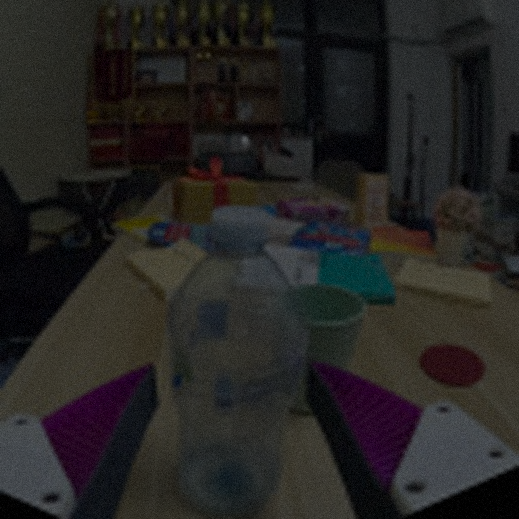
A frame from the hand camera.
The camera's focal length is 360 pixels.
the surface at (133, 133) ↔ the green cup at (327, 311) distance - 10.5 feet.
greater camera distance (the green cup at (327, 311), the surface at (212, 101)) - The surface at (212, 101).
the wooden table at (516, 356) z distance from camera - 1.3 feet.
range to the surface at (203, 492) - 0.7 feet.
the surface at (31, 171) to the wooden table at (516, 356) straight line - 8.7 feet.
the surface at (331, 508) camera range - 0.7 feet.
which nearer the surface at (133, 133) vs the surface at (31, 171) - The surface at (31, 171).
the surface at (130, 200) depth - 9.0 feet.
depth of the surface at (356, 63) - 10.5 feet.
